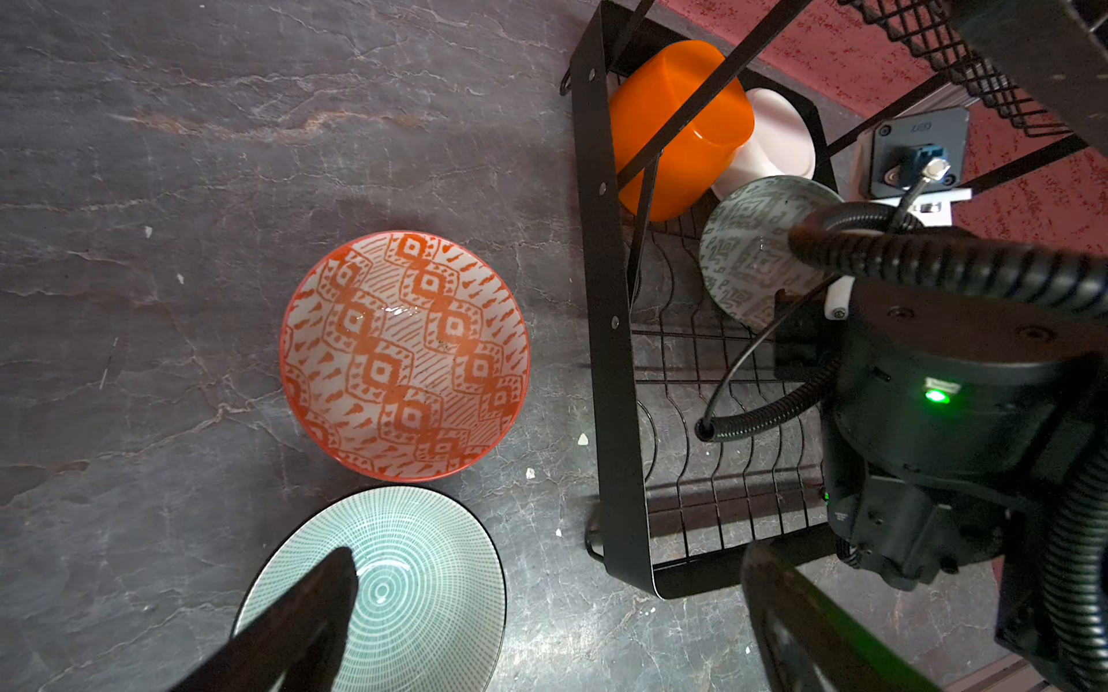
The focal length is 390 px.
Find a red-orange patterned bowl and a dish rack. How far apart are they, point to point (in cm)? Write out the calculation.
Red-orange patterned bowl: at (405, 349), depth: about 23.4 cm
Dish rack: at (690, 496), depth: about 32.7 cm
Gap in the image plane: about 23.5 cm
Depth gap = 32.7 - 23.4 = 9.3 cm
Total distance = sqrt(gap in the image plane^2 + depth gap^2) = sqrt(23.5^2 + 9.3^2) = 25.3 cm
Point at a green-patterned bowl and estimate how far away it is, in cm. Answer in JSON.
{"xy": [425, 635], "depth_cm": 21.4}
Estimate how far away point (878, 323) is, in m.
0.124
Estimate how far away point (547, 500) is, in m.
0.276
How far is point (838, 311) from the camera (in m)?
0.214
